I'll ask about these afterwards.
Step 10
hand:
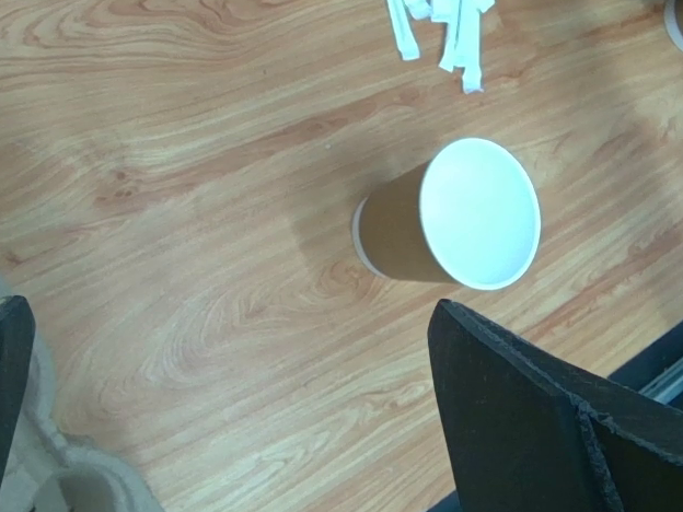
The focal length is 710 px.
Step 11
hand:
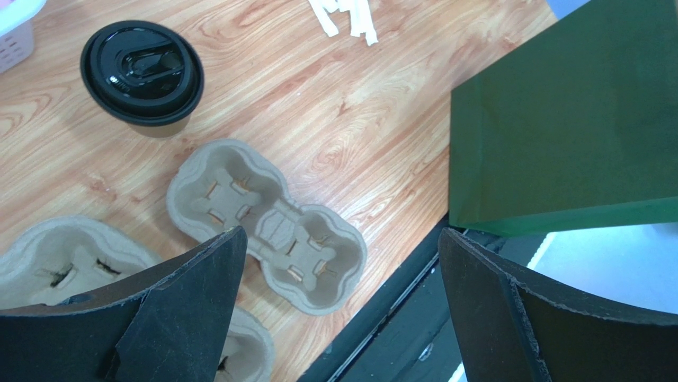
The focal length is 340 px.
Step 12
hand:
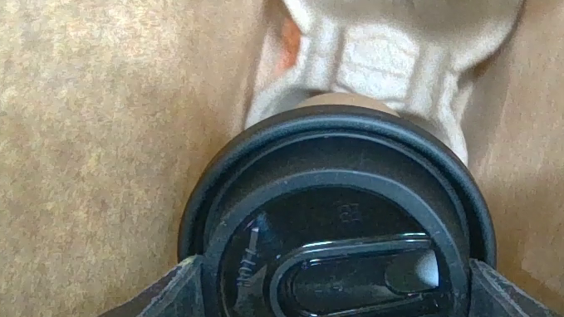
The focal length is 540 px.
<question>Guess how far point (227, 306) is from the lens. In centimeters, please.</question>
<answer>Around 13.7 centimetres</answer>
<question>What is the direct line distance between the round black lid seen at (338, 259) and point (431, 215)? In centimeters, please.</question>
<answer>Around 2.6 centimetres</answer>
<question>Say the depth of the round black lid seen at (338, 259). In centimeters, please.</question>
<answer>Around 13.3 centimetres</answer>
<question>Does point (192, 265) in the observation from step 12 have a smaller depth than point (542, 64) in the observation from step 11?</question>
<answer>Yes</answer>
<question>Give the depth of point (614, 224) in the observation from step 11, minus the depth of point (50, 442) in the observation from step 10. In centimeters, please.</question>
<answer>5.5 centimetres</answer>
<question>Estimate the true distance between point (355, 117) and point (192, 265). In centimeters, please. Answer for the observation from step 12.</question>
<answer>Around 5.4 centimetres</answer>
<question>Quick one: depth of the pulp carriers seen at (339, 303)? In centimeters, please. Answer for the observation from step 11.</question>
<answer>Around 36.4 centimetres</answer>
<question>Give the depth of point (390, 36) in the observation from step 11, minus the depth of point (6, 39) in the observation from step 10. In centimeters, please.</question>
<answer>12.3 centimetres</answer>
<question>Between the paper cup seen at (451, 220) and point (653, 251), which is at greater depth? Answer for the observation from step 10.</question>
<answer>Point (653, 251)</answer>
